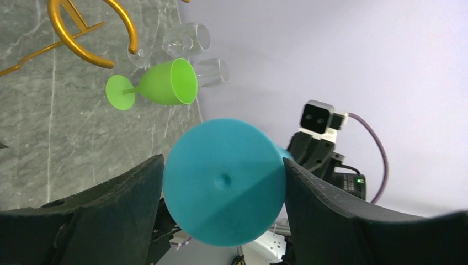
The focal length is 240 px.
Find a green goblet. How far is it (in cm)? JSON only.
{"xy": [168, 85], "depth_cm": 40.7}
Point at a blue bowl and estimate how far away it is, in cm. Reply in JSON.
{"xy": [224, 179], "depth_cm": 13.8}
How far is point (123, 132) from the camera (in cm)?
50.6
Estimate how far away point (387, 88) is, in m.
0.621
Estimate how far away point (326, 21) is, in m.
0.621
